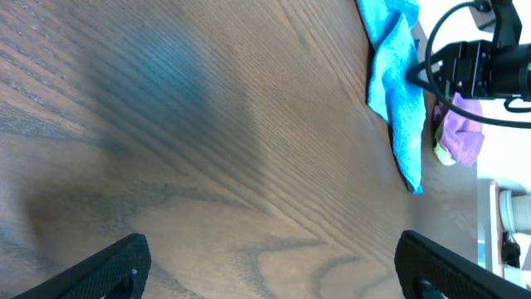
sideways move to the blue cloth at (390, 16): right by 0.182 meters
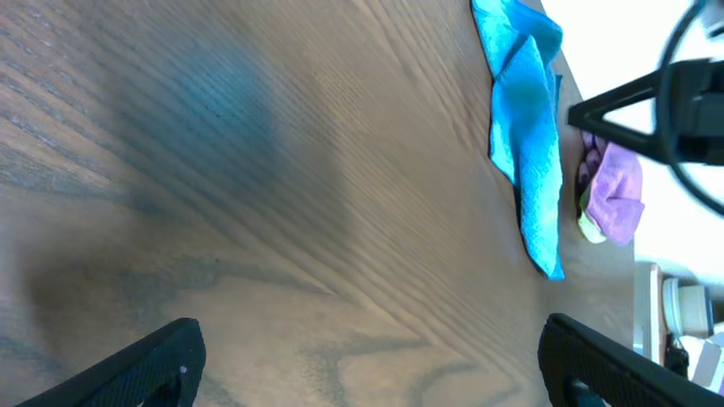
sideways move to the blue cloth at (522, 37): right by 0.171 meters
